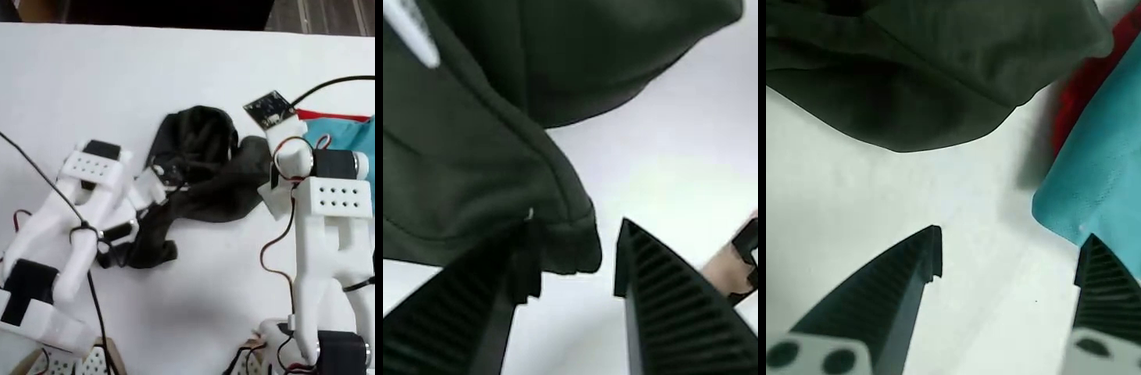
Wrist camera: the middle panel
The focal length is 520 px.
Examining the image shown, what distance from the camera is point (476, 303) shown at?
0.103 m

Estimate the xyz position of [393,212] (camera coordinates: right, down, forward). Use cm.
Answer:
(-4.7, 0.7, 13.7)

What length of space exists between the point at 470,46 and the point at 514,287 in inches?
2.17

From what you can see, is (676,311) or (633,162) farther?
(633,162)

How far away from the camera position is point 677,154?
168 mm

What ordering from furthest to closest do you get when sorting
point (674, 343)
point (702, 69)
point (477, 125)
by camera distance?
point (702, 69)
point (477, 125)
point (674, 343)

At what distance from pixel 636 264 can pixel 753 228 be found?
0.335 ft

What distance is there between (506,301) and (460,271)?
1.3 cm

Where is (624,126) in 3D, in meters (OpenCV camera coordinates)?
(0.016, -0.018, 0.156)

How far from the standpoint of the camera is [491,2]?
100 millimetres

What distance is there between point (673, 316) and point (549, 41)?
5.9 cm

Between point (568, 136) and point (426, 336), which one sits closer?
point (426, 336)

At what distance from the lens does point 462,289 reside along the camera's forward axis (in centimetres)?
10.6

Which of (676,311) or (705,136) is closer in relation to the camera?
(676,311)

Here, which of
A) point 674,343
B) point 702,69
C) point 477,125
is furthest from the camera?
point 702,69

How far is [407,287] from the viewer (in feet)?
0.576

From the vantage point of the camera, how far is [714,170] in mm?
177

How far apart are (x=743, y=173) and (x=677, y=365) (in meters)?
0.110

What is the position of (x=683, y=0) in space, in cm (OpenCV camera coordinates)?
(2.2, -3.6, 9.9)

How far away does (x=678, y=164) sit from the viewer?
0.171 m

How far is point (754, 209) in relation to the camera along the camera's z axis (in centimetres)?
19.5

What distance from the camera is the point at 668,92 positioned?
0.151 m
